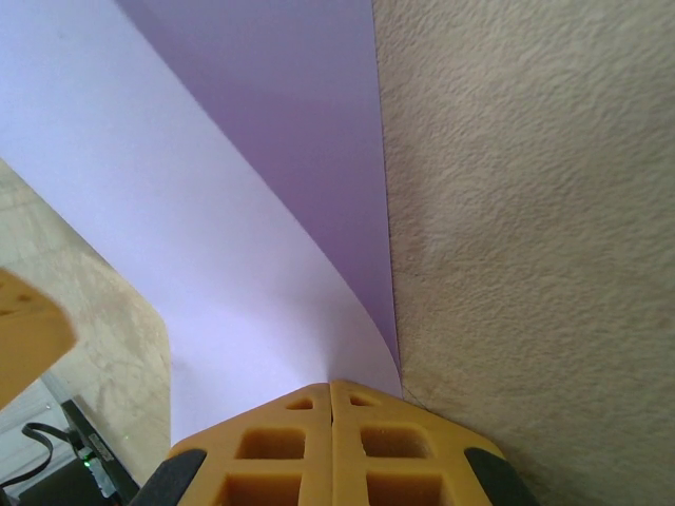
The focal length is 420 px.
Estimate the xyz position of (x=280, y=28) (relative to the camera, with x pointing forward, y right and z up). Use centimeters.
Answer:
(6.3, -0.8, 3.4)

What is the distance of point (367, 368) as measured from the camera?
82mm

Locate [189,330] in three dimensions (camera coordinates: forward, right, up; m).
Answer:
(0.137, -0.048, -0.026)

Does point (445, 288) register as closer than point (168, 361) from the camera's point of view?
Yes

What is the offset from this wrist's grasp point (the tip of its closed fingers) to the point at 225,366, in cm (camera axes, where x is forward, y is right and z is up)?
(3.3, -3.4, -0.2)

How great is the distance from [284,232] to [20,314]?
0.321 feet

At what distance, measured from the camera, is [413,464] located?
0.060 meters

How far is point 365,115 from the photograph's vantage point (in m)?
0.060

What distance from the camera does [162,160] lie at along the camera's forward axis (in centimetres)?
10.6

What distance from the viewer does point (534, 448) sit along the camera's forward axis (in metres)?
0.063

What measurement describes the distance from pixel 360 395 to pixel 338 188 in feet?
0.136

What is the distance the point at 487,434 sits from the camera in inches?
2.67

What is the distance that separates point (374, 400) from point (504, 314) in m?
0.034

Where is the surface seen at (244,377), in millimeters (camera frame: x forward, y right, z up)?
(122, -27, -37)

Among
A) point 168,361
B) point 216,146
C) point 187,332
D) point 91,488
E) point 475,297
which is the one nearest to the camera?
point 475,297

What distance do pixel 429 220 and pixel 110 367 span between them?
25.1 cm

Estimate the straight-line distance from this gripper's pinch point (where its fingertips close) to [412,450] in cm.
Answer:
2.5

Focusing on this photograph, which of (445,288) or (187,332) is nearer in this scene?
(445,288)

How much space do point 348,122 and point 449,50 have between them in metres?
0.018

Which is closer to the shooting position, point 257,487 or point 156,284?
point 257,487

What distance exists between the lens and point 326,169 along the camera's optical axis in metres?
0.068

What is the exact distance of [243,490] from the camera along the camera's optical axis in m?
0.060

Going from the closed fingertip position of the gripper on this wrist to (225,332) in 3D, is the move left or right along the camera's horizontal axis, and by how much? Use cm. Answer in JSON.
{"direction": "left", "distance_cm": 3.2}

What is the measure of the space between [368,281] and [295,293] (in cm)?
2.1

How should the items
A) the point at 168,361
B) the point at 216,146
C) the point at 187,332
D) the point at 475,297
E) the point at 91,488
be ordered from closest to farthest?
the point at 475,297 < the point at 216,146 < the point at 187,332 < the point at 168,361 < the point at 91,488

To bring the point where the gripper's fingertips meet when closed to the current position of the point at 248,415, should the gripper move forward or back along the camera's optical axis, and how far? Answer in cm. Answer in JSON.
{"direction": "back", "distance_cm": 1.9}

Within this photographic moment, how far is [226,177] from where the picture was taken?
0.088 metres
